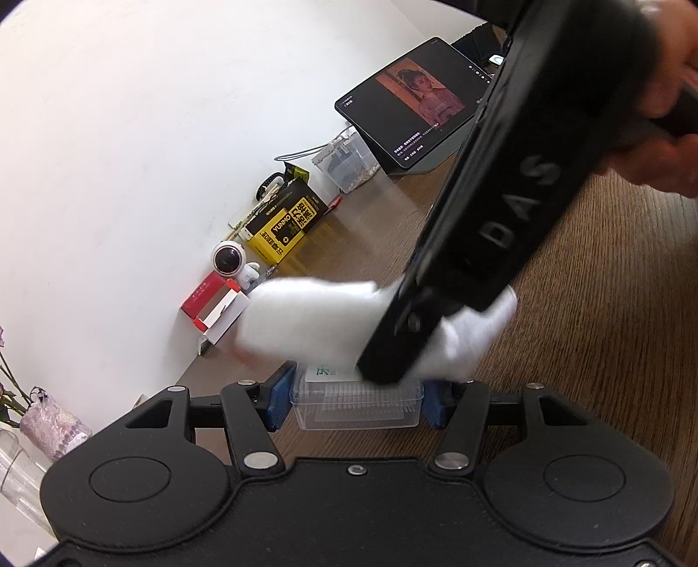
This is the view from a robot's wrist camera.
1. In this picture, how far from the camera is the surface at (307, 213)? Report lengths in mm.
About 739 millimeters.
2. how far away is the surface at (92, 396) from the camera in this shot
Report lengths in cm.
The surface at (92, 396) sits about 49.7 centimeters away.
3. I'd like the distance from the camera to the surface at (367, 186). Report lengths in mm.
It's roughly 666 millimeters from the lens.
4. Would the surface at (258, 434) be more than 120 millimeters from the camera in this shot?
Nope
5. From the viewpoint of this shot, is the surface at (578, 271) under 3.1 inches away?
Nope
